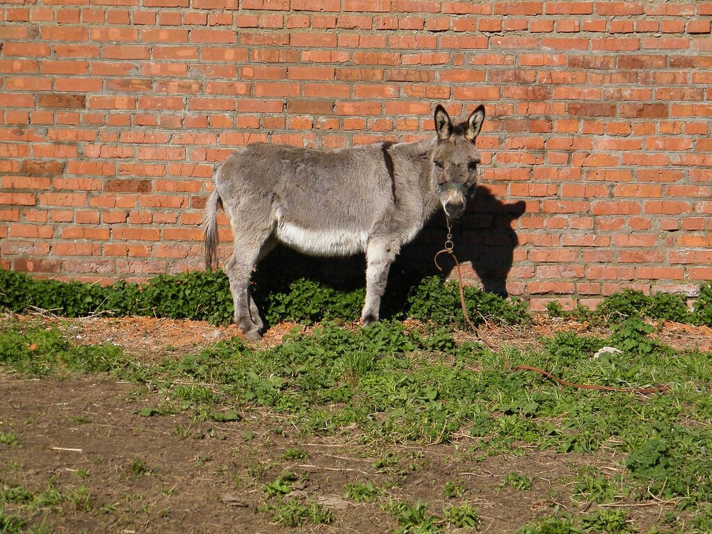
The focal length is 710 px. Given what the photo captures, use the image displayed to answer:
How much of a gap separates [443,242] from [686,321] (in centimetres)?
231

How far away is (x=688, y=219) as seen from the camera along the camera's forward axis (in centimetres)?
654

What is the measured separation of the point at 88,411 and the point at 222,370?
3.21 ft

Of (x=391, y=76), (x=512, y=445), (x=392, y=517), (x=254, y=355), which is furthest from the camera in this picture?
(x=391, y=76)

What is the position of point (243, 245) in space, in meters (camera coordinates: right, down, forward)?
(-0.92, -0.18, 5.81)

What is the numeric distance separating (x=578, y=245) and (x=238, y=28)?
365 cm

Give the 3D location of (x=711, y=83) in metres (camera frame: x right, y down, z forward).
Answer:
(3.20, -1.65, 6.41)

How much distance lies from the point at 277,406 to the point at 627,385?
2.34 m

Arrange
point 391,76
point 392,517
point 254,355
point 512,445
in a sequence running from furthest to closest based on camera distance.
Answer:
point 391,76 → point 254,355 → point 512,445 → point 392,517

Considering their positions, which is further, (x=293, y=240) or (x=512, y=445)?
(x=293, y=240)

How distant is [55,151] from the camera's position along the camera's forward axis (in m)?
6.37

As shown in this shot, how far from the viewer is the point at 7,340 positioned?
510 centimetres

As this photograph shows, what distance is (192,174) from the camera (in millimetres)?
6414

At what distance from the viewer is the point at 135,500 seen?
3.20 metres

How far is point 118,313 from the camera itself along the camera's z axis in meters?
6.25

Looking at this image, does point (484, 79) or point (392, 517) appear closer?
point (392, 517)

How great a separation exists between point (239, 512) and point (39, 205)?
4.30m

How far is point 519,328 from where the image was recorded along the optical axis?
6281 mm

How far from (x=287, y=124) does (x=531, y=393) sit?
3283mm

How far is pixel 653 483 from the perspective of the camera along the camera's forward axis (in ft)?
11.4

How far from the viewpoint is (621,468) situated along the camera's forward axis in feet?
12.1

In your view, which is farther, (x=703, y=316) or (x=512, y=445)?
(x=703, y=316)

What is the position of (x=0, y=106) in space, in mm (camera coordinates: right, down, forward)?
(-3153, -1421, 6316)
